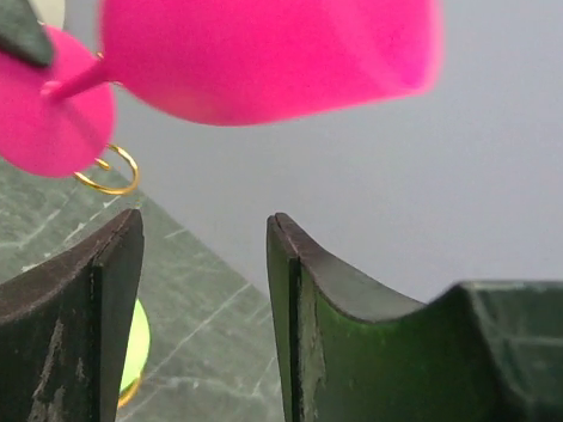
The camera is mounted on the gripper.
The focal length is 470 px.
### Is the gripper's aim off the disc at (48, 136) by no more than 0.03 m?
No.

